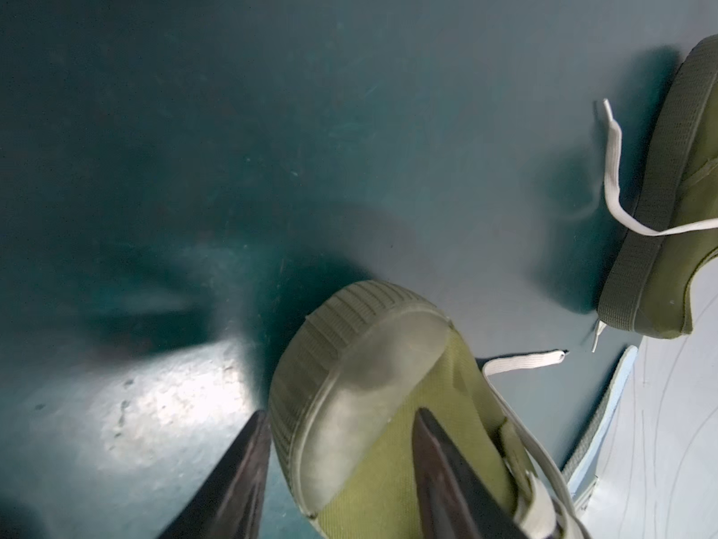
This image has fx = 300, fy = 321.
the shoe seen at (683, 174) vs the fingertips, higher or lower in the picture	Higher
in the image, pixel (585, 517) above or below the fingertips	Below
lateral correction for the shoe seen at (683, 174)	Right
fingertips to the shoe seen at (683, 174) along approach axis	7.7 in
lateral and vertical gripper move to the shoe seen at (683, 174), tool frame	Right by 11.5 in, up by 1.3 in
